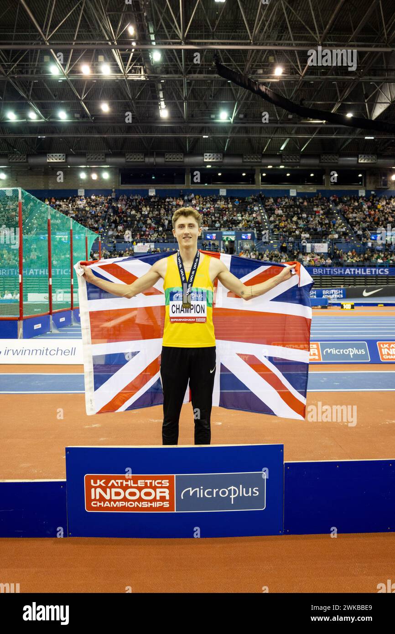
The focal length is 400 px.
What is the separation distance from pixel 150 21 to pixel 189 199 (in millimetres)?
18109

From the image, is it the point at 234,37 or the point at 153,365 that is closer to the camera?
the point at 153,365

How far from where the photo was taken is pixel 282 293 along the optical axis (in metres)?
3.83

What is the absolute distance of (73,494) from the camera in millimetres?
2684

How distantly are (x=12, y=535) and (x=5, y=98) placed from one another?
29.0 metres

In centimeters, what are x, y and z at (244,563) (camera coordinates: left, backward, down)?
(-29, -247, 152)

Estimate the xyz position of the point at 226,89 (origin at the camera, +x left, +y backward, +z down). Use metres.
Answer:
(-1.87, -25.55, -14.48)

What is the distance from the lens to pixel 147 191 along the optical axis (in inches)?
1446

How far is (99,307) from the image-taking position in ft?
12.4

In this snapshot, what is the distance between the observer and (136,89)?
78.9ft

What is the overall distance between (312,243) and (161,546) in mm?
30616

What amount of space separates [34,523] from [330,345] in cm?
728

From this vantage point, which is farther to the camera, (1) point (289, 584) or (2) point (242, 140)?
(2) point (242, 140)

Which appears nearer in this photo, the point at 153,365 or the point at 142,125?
the point at 153,365

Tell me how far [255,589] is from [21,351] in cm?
768

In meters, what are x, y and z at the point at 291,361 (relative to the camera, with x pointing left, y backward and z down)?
(-0.90, -3.83, 0.43)

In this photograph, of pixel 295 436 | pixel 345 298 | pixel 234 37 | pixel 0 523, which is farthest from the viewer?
pixel 345 298

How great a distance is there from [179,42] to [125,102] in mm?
9168

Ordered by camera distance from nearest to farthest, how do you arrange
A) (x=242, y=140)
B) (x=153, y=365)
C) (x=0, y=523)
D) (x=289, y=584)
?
(x=289, y=584) < (x=0, y=523) < (x=153, y=365) < (x=242, y=140)

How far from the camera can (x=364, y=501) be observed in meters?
2.75

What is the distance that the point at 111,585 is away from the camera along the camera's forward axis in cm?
228

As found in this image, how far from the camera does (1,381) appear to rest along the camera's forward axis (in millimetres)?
7480

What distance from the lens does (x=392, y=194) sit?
37.2 meters
